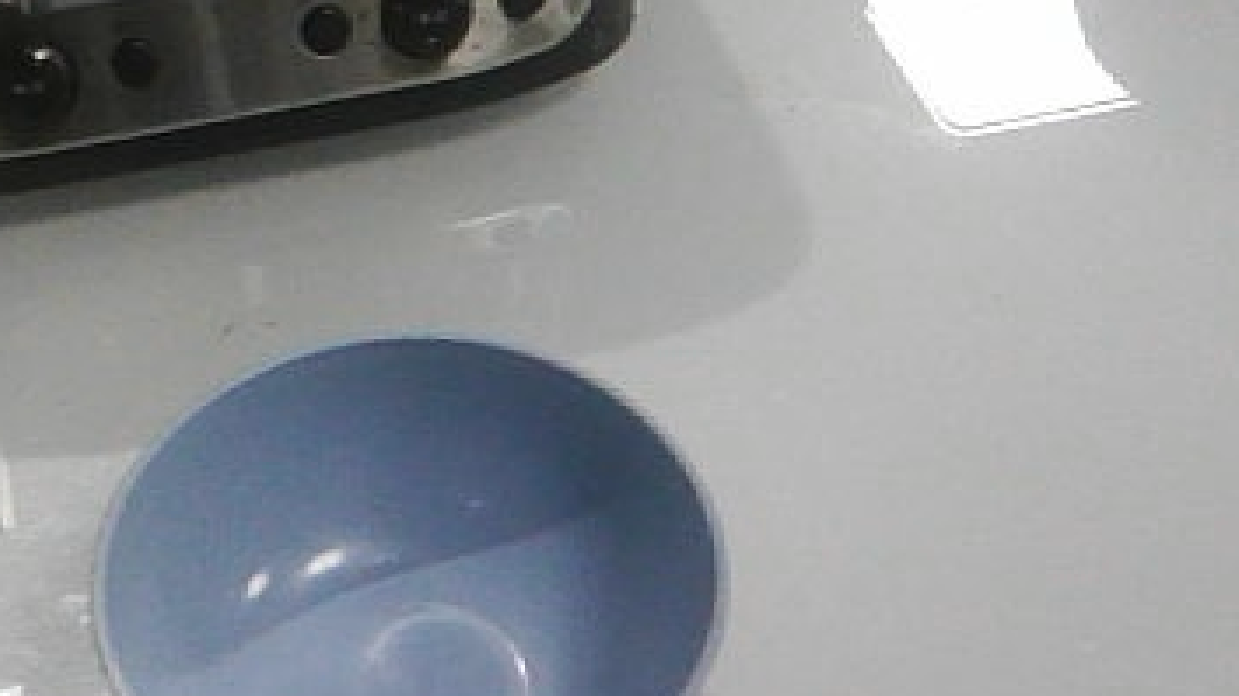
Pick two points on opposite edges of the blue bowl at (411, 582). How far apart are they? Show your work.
Physical size: about 13.3 cm
Opposite edges: (96, 591), (722, 591)
Size in pixels = 722 - 96 = 626 px
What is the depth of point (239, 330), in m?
0.493
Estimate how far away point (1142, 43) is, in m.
0.556
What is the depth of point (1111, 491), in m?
0.440
